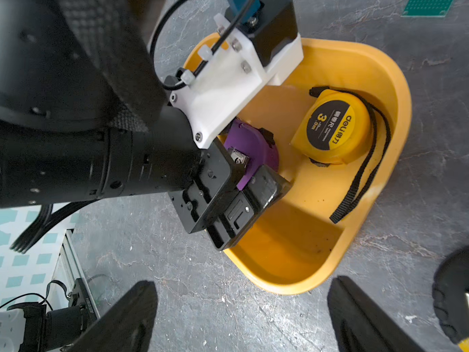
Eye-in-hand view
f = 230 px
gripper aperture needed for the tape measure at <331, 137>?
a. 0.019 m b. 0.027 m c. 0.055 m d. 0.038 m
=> c.
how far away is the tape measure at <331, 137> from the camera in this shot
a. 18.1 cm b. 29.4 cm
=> a.
